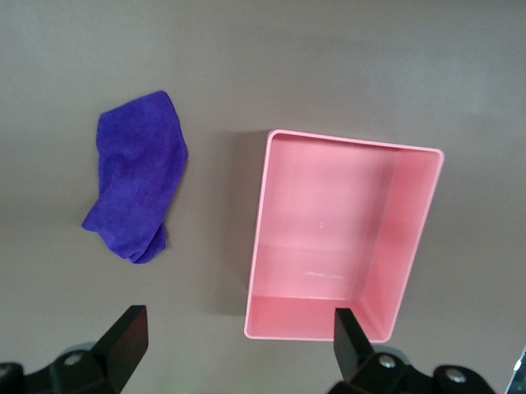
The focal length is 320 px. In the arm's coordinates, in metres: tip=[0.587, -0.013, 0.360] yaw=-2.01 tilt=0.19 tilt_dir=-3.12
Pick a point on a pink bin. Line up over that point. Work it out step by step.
Pink bin: pixel (343, 201)
Going straight down, the gripper lands at: (237, 172)
Offset right in the image ~ 0.178 m
Offset up in the image ~ -0.054 m
Image right, in the arm's axes = (cos(yaw), sin(yaw)) = (cos(-2.01), sin(-2.01)) = (-0.425, -0.905)
Image up, in the arm's axes = (-sin(yaw), cos(yaw)) = (0.905, -0.425)
Move = offset right * image right + offset up * image up = 0.178 * (-0.425, -0.905) + (-0.054) * (0.905, -0.425) = (-0.125, -0.138) m
Goal = tip + move = (0.587, -0.013) + (-0.125, -0.138) = (0.462, -0.151) m
Distance to move = sqrt((-0.125)**2 + (-0.138)**2) = 0.186 m
Lined up before the move (within 0.02 m)? 0.186 >= 0.02, so no
